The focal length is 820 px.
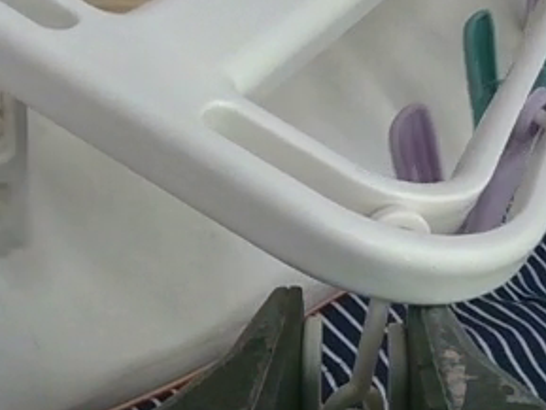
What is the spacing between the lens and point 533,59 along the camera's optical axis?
174 mm

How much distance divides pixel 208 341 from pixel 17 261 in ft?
0.20

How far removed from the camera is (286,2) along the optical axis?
0.516 feet

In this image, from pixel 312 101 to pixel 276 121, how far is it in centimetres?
18.1

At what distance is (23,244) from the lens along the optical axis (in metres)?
0.25

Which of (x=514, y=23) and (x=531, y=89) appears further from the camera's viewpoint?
(x=514, y=23)

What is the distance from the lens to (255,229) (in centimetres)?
12.4

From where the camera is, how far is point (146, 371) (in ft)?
0.80

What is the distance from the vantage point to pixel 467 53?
13.07 inches

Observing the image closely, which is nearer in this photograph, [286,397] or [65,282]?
[286,397]

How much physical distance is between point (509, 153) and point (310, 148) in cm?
4.3

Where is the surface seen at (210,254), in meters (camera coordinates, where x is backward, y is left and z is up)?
(-0.266, 0.019, -0.016)

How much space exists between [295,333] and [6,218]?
0.15 metres

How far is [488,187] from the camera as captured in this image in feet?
0.45

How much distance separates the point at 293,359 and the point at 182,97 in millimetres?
44

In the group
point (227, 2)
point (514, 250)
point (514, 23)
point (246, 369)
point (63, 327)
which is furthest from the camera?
point (514, 23)

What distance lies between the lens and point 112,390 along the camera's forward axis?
0.24 meters

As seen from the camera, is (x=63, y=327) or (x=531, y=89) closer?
(x=531, y=89)

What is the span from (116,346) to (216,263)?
42mm

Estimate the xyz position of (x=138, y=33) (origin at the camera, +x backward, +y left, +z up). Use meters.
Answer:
(-0.137, 0.022, 0.028)

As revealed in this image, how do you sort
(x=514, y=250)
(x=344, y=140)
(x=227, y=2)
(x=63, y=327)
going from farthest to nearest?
(x=344, y=140), (x=63, y=327), (x=227, y=2), (x=514, y=250)

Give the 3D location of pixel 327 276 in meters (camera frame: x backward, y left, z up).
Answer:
(-0.123, -0.008, -0.011)

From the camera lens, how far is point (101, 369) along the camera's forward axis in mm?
239
